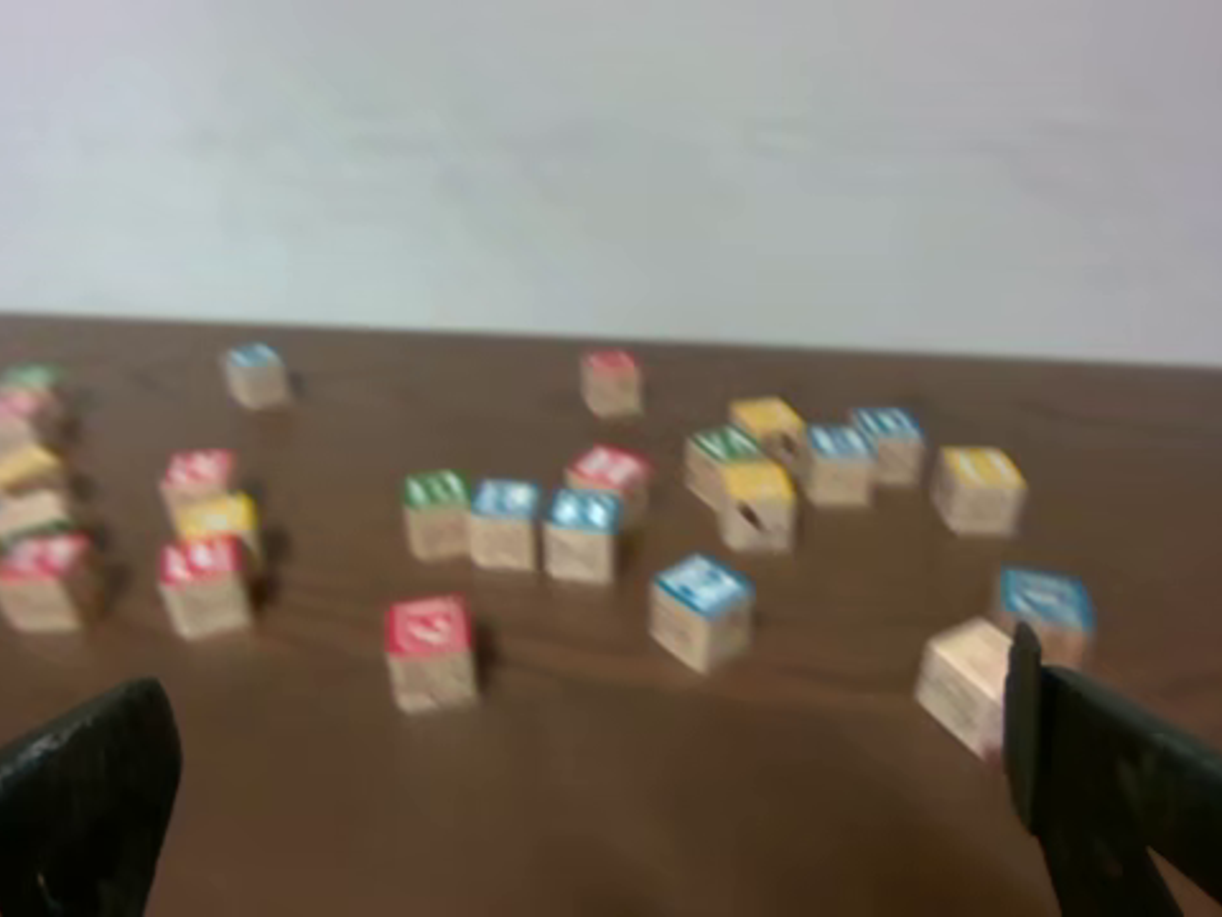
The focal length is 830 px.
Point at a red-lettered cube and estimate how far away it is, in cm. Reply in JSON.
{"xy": [204, 564], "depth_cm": 35.3}
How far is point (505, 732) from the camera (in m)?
0.310
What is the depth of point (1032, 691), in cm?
8.9
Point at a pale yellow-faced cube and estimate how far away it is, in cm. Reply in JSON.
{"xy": [981, 487], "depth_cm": 40.6}
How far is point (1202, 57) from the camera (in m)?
0.485
